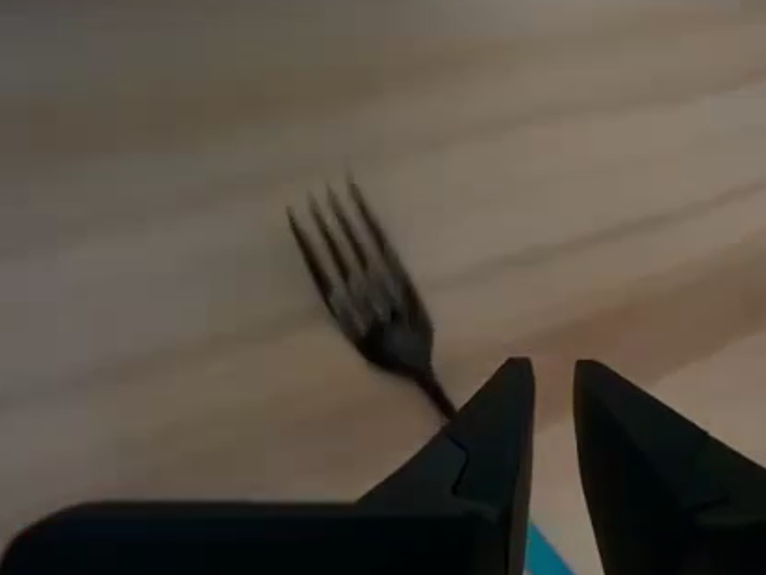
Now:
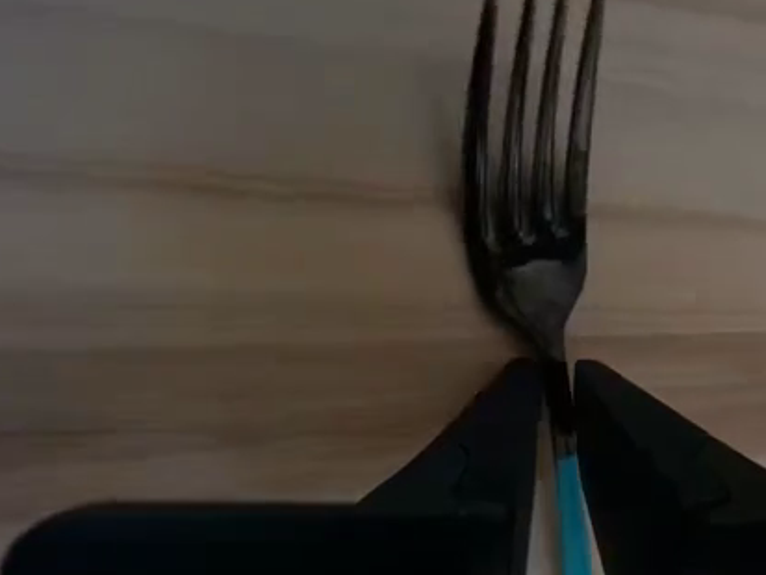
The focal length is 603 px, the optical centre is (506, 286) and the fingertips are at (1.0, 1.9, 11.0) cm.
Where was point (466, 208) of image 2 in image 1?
[333, 315]
